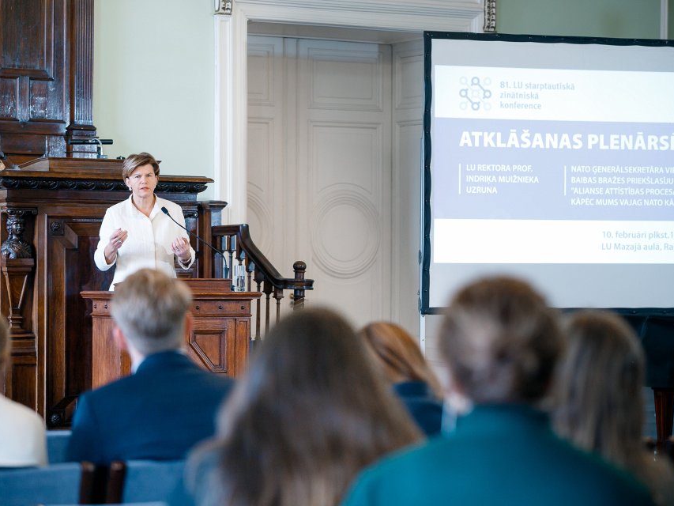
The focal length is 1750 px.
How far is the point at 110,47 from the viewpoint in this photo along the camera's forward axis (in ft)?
37.9

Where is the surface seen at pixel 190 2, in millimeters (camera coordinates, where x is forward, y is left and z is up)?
(11820, 992, 1688)

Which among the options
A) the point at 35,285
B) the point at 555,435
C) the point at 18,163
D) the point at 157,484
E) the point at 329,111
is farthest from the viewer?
the point at 329,111

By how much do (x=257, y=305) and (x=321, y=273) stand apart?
3181 millimetres

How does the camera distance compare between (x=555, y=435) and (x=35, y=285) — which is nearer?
(x=555, y=435)

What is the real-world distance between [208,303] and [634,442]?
17.0 feet

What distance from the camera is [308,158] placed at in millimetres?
13678

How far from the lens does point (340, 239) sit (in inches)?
539

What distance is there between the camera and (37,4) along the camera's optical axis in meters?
11.3

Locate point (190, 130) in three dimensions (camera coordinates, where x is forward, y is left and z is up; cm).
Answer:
(1179, 98, 82)

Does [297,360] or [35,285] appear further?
[35,285]

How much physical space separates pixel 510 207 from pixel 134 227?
8.19 ft

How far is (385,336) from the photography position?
3.98 m

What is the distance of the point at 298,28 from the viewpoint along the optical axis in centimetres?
1316

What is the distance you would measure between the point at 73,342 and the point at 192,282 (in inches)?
65.8

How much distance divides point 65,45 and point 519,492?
9708 millimetres

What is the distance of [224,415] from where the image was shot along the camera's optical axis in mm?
2568

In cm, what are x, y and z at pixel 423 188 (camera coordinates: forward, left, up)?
(1003, -49, 37)

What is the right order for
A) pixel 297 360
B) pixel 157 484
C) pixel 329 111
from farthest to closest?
pixel 329 111 > pixel 157 484 > pixel 297 360

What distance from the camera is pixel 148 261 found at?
28.8ft

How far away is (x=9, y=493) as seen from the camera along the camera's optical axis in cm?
336

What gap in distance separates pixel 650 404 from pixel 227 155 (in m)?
3.78
